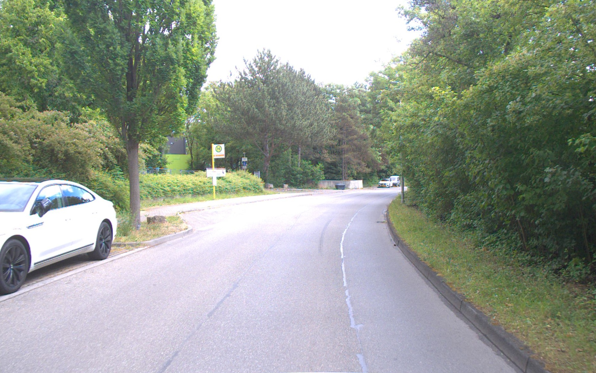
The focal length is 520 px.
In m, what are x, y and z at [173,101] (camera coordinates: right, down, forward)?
(-3.40, -2.21, 14.11)

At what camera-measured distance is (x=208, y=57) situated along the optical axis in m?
14.5

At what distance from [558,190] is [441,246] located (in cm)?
337

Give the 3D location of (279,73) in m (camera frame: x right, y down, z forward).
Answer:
(-1.95, -11.48, 55.13)

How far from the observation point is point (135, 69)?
13.2 metres

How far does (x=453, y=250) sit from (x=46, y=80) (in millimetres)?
17670

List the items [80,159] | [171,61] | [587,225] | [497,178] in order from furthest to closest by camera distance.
[80,159]
[171,61]
[497,178]
[587,225]

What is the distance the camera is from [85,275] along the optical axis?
27.0 ft

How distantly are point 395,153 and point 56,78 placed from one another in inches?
580

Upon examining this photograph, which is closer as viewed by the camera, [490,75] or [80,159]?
[490,75]

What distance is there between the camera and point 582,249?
29.9 feet

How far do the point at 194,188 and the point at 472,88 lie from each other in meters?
25.6

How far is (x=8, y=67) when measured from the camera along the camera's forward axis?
2103 centimetres

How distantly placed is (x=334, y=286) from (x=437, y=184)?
33.3 ft

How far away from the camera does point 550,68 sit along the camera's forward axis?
708cm

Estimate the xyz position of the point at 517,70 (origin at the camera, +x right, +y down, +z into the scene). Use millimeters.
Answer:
(3034, -1536, 7116)

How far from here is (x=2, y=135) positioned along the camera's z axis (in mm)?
13096

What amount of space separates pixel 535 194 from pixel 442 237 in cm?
284

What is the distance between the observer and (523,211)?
8.28 meters

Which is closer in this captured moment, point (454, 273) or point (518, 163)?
point (454, 273)

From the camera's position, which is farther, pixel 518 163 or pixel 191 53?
pixel 191 53

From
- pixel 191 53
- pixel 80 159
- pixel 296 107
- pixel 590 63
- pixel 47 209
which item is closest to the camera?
pixel 590 63

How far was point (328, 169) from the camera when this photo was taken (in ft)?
248
